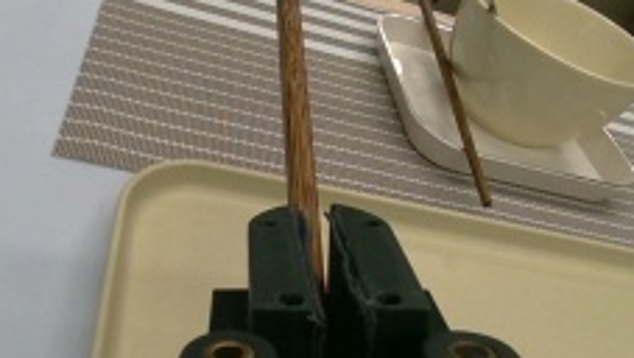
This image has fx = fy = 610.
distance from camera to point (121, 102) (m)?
I'd say 0.282 meters.

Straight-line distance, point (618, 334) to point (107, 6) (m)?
Best guess: 0.313 meters.

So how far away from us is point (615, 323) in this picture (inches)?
Depth: 11.4 inches.

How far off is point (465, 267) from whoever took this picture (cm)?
Roughly 28.0 centimeters.

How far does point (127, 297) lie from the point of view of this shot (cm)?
About 19.9 centimeters from the camera.

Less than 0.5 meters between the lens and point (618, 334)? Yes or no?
yes

